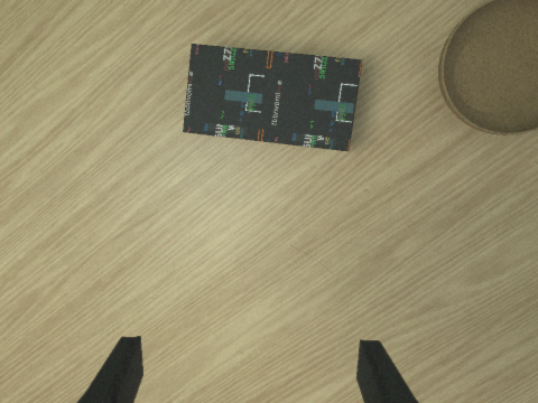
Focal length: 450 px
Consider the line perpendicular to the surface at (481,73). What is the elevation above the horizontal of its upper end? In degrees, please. Approx. 90°.
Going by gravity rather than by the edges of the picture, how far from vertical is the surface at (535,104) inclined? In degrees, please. Approx. 48°.
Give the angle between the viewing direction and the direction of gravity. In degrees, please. Approx. 8°.
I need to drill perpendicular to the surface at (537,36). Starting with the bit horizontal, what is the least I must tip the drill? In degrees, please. Approx. 50°.
